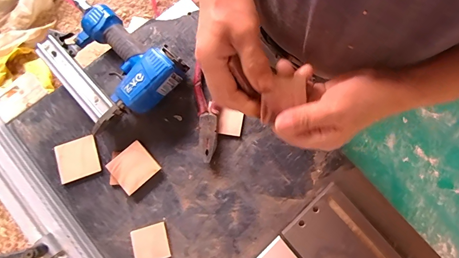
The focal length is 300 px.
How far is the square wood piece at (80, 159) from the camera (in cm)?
47.2
